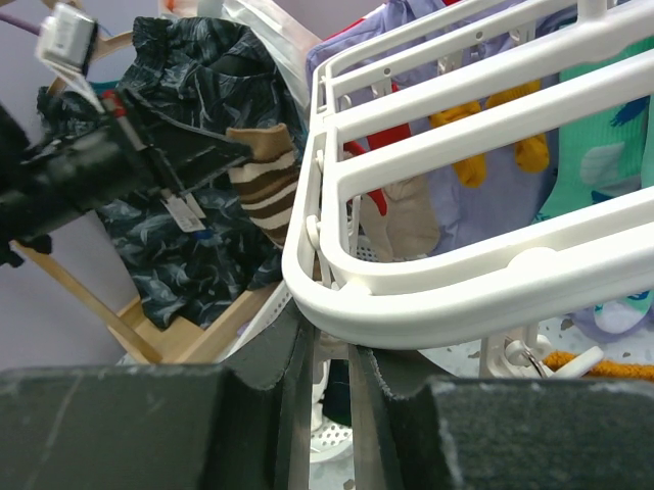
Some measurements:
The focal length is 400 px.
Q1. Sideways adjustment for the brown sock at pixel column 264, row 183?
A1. 2.8 inches to the left.

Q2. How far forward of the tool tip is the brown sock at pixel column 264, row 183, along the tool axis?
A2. About 9.1 inches.

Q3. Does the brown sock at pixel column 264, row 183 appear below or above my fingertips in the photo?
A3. Above.

